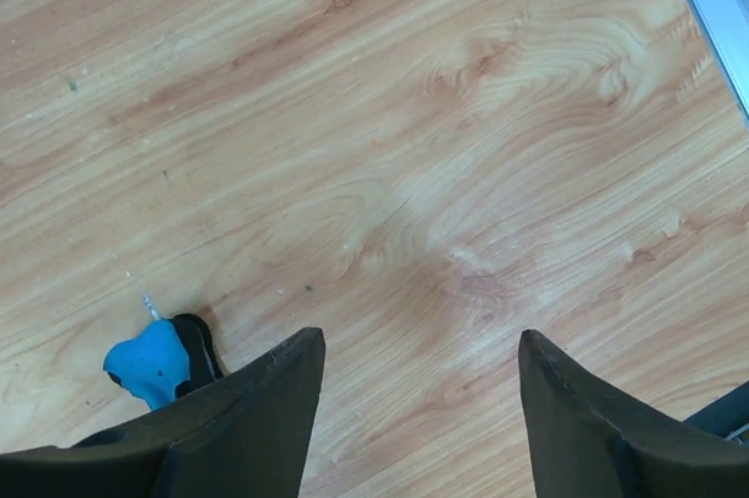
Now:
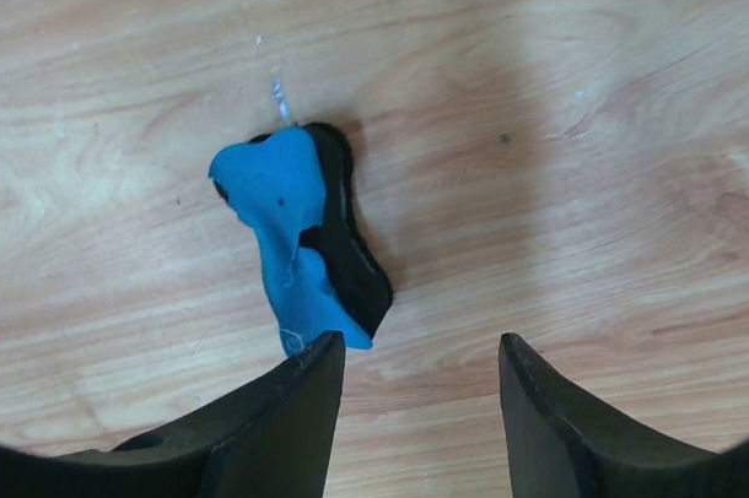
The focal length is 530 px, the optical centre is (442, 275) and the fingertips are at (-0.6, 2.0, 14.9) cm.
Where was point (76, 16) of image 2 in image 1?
out of view
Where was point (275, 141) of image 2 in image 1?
[147, 333]
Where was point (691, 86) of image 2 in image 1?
[412, 222]
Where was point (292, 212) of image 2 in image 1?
[169, 378]
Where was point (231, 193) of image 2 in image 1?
[122, 377]
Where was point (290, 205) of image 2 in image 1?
[166, 373]
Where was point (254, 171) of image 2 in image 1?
[136, 357]
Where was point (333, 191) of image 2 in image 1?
[197, 356]
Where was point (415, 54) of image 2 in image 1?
[234, 253]
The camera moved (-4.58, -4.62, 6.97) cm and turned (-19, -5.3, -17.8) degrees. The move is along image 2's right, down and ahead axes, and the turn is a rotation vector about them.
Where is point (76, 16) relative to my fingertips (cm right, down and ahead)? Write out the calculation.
Same point in image 1: out of view, so can't triangulate
Depth ≈ 16.0 cm
Right of the camera ≈ -11.2 cm
Down from the camera ≈ -7.9 cm
Offset = (right, down, depth) − fingertips = (-11.2, -7.9, 16.0) − (-0.6, 2.0, 14.9) = (-10.6, -9.9, 1.1) cm
Would closing now pinch that exact spot? no
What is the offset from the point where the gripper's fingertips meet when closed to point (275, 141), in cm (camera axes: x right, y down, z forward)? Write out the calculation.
Same point in image 1: (147, 333)
Lens distortion: small
With the camera's turn undone = (147, 333) rotated by (19, 5.3, 17.8) degrees = (220, 72)
Disparity in y = 72 − 141 = -69 px
Pixels from centre = 72 − 275 = -203 px
Depth = (focal length × move down − pixels from centre × move ahead) / disparity = (530 × (-4.62) − (-203) × 6.97) / (-69) = (-2448.6 − (-1414.91)) / (-69) = -1033.69 / (-69) = 15.0 cm
Right of the camera = (x − centre x) × depth / focal length = (275 − 442) × 15.0 / 530 = -4.7 cm
Down from the camera = (y − centre y) × depth / focal length = (141 − 275) × 15.0 / 530 = -3.8 cm
Offset = (right, down, depth) − fingertips = (-4.7, -3.8, 15.0) − (-0.6, 2.0, 14.9) = (-4.1, -5.8, 0.1) cm
Would closing now pinch that exact spot? no
